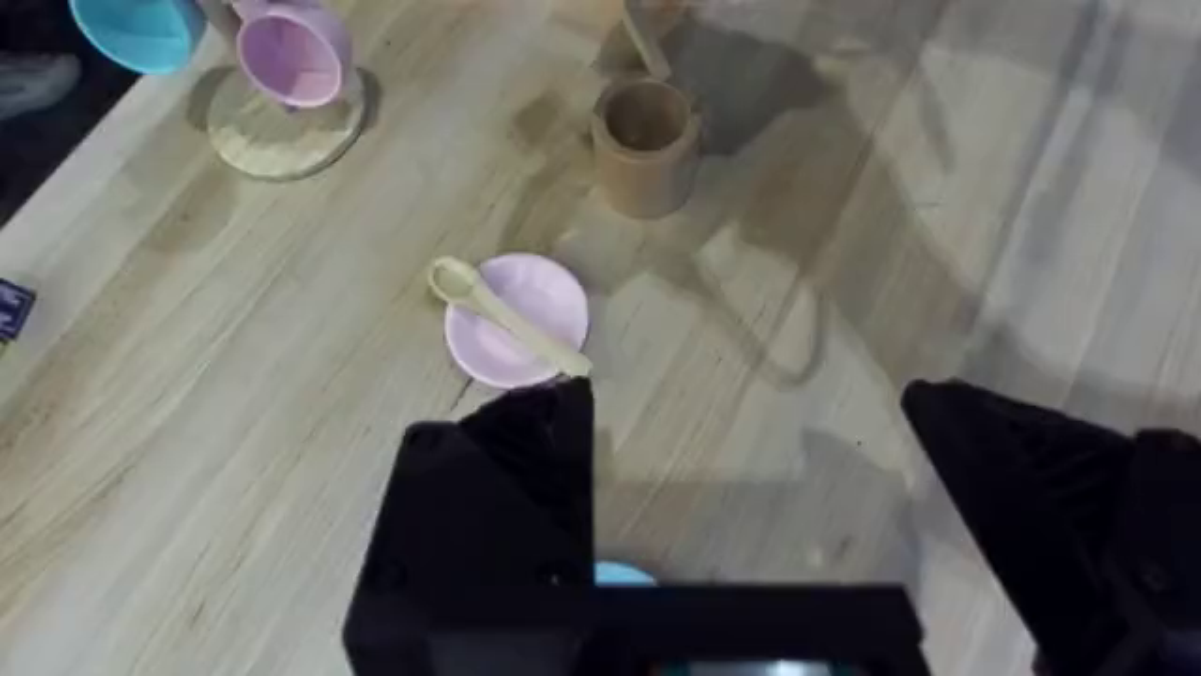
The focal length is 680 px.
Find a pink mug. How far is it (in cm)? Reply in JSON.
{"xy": [293, 36], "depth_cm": 37.3}
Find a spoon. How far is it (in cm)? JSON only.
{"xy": [456, 282], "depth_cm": 38.1}
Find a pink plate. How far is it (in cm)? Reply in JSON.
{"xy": [532, 282], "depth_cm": 38.6}
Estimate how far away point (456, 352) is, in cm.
37.0
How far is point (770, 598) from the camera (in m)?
0.092
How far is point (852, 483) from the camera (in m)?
0.347
